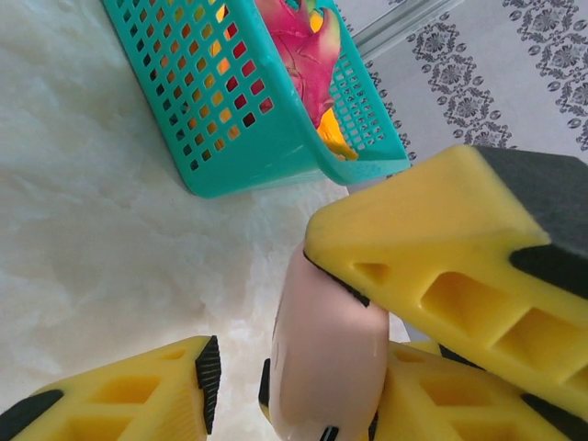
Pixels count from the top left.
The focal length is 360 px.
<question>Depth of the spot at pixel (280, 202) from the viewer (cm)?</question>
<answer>35.2 cm</answer>
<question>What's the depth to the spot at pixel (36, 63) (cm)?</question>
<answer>18.2 cm</answer>
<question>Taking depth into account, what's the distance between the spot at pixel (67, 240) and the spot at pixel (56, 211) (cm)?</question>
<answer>1.4 cm</answer>
